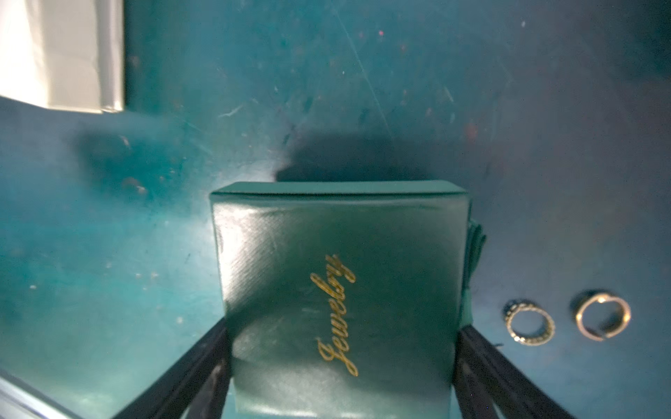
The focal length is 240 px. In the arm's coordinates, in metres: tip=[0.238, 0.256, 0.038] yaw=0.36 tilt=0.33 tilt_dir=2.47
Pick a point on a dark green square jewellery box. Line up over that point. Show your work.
Dark green square jewellery box: at (346, 262)
Going straight down, the gripper lands at: (347, 337)
Gap right in the picture ≈ 0.000 m
Gap up in the picture ≈ 0.035 m
Picture right, in the arm's axes = (cos(yaw), sin(yaw)) = (cos(0.36), sin(0.36)) = (0.936, 0.352)
Picture up, in the arm's axes = (-sin(yaw), cos(yaw)) = (-0.352, 0.936)
Move = gap right * picture right + gap up * picture up = 0.000 * (0.936, 0.352) + 0.035 * (-0.352, 0.936) = (-0.012, 0.033) m
Goal = tip + move = (0.238, 0.256) + (-0.012, 0.033) = (0.226, 0.289) m
Length of the move = sqrt((-0.012)^2 + 0.033^2) = 0.035 m
Already lined up (within 0.02 m)? 0.035 >= 0.02, so no
